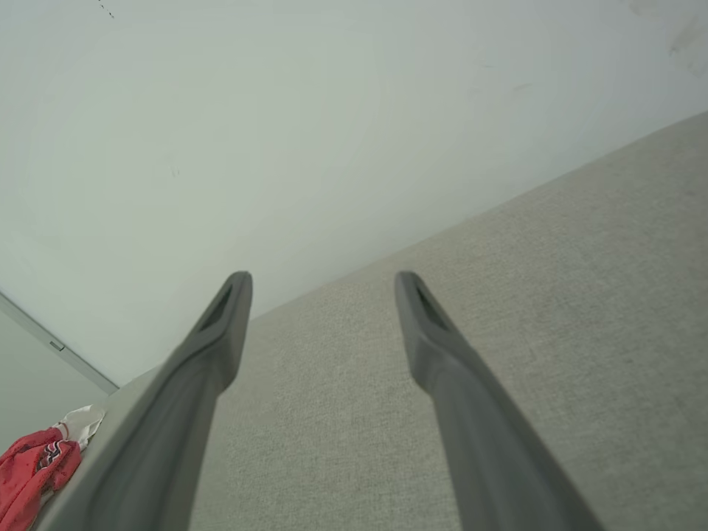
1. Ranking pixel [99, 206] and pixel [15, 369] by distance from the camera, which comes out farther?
That's pixel [15, 369].
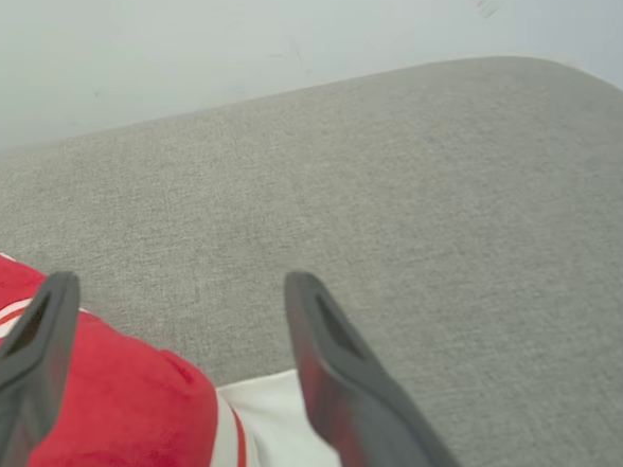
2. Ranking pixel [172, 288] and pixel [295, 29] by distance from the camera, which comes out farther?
That's pixel [295, 29].
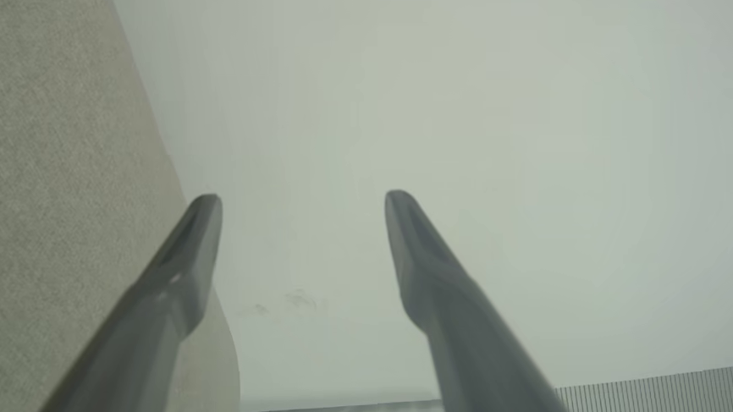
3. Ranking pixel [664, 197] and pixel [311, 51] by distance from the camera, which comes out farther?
That's pixel [664, 197].
